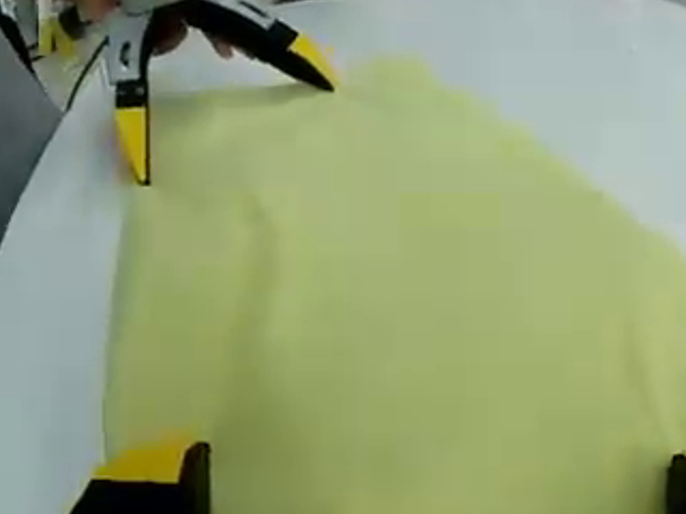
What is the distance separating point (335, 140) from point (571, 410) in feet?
0.639

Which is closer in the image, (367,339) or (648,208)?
(367,339)

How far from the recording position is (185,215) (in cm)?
21.8

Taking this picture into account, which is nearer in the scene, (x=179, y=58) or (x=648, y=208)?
(x=648, y=208)

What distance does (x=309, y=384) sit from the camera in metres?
0.139

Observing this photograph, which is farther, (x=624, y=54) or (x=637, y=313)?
(x=624, y=54)

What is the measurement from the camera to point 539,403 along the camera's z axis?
122mm

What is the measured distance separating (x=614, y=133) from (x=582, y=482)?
0.229 meters

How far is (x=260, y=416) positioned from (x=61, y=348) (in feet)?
0.332

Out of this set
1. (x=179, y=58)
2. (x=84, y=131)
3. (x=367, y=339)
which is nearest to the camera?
(x=367, y=339)

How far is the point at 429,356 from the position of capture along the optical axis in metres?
0.141

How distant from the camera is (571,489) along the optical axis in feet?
0.327

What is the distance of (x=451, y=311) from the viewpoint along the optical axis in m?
0.154

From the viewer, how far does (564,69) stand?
0.338 meters

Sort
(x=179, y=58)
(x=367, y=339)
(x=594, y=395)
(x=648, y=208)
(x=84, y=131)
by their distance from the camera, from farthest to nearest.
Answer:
1. (x=179, y=58)
2. (x=84, y=131)
3. (x=648, y=208)
4. (x=367, y=339)
5. (x=594, y=395)

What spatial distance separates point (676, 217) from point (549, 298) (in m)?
0.098

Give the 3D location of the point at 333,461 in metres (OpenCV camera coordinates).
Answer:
(-0.004, 0.057, 0.119)

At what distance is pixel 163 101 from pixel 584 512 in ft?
1.320

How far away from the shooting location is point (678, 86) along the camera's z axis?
31.0 cm

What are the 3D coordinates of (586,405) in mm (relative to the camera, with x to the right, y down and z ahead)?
(72, 46, 118)

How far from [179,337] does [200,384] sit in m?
0.025

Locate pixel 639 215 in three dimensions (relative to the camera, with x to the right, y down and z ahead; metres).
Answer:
(0.140, -0.020, 0.182)

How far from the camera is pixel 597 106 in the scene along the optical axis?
0.909 feet
